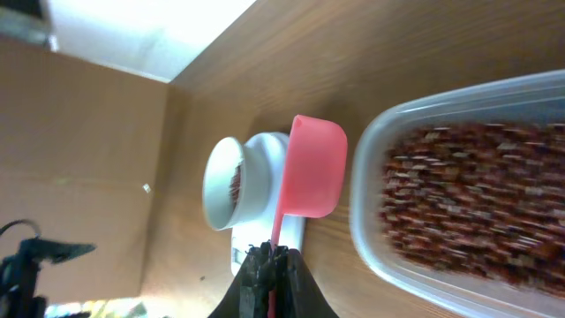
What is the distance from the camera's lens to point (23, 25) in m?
0.89

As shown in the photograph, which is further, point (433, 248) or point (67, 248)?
point (67, 248)

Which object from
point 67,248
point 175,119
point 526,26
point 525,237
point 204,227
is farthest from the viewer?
point 175,119

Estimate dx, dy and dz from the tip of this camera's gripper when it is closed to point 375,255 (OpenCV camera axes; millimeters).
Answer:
(64, 30, 96)

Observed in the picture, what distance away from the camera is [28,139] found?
89.0 cm

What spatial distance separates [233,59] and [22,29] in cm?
77.3

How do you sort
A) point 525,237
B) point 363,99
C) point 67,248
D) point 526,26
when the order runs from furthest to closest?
point 67,248 > point 363,99 > point 526,26 > point 525,237

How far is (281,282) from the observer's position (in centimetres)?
7.8

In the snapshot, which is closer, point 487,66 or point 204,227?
point 487,66

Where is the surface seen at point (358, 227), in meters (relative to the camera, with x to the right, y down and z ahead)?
(0.055, 0.048, 0.200)

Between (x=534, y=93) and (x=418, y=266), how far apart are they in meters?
0.12

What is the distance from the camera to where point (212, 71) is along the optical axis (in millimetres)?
736

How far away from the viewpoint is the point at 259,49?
53.8cm

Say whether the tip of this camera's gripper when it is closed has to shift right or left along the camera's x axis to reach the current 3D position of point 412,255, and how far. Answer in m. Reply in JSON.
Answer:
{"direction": "right", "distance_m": 0.087}

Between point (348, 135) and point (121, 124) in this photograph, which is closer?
point (348, 135)

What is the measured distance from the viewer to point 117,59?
95.4 cm

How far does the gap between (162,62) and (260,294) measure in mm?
1010

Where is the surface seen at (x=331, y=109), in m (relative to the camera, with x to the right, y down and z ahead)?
(0.063, -0.059, 0.351)

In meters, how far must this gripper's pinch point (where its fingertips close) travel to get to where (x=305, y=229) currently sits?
0.27

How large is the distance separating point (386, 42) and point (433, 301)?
24.6 cm

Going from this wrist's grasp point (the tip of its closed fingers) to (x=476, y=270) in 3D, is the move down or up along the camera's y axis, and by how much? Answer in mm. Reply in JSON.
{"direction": "down", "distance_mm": 30}

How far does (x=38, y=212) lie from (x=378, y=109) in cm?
108.2

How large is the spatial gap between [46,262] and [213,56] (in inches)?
22.05

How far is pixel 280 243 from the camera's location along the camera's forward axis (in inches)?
13.87

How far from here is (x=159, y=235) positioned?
36.21 inches

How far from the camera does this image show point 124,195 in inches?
40.63

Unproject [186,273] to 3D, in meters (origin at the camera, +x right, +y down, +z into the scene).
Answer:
(-0.218, 0.269, 0.667)
